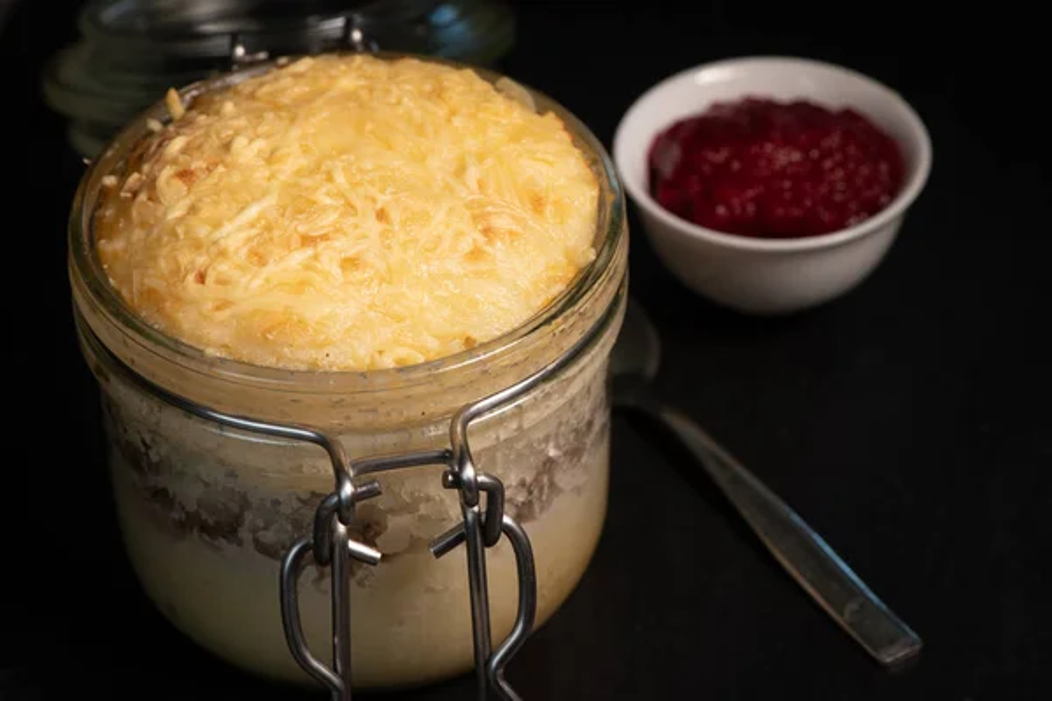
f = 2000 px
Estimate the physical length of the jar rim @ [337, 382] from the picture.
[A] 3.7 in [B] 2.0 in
[A] 3.7 in

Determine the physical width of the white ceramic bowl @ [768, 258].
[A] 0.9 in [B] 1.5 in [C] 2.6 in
[C] 2.6 in

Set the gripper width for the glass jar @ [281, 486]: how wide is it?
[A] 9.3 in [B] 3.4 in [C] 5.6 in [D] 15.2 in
[B] 3.4 in

